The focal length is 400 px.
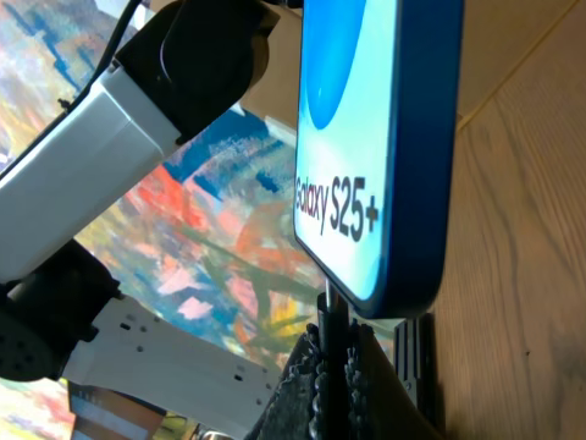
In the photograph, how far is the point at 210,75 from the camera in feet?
0.709

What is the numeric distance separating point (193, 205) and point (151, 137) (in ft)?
2.705

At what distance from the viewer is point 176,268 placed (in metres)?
1.219

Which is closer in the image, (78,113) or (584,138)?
(78,113)

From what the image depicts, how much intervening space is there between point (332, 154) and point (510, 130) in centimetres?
59.4

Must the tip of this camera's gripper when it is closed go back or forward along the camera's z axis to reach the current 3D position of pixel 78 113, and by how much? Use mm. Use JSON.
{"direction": "forward", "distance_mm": 135}

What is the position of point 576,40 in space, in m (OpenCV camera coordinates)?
(0.389, -0.245, 0.507)

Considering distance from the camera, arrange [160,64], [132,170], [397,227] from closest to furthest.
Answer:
[397,227], [160,64], [132,170]

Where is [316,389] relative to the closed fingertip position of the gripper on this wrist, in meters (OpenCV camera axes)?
(-0.003, -0.005, -0.025)

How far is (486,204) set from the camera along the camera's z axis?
53.3cm

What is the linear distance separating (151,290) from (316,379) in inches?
52.80

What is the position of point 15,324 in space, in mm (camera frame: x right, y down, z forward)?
(-191, 72, 289)

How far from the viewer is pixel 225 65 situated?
0.213m

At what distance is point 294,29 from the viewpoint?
69.0 cm

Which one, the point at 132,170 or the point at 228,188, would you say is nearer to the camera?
the point at 132,170

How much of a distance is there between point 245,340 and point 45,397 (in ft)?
5.641

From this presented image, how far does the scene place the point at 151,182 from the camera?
40.17 inches

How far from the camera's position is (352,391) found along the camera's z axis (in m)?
0.068

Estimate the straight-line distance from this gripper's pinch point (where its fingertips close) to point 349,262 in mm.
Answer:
41

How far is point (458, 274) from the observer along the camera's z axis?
0.521 m

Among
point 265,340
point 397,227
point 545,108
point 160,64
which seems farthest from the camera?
point 265,340

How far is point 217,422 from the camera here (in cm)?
33.4

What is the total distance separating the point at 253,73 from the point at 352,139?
0.574 ft

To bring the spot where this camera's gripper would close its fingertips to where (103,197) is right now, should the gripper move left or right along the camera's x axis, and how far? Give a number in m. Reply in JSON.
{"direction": "left", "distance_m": 0.126}

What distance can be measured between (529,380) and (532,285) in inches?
3.82

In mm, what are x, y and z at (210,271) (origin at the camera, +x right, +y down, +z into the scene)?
(-241, 154, 1200)

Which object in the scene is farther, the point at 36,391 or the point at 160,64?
the point at 36,391
